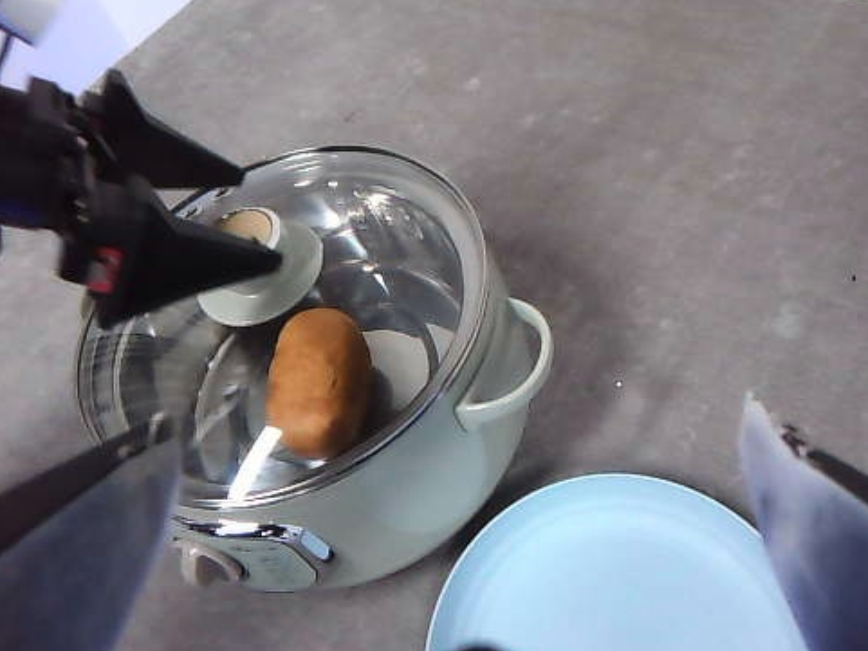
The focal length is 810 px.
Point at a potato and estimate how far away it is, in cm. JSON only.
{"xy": [322, 377], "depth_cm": 46.4}
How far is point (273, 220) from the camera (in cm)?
42.8
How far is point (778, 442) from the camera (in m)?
0.120
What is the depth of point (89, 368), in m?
0.455
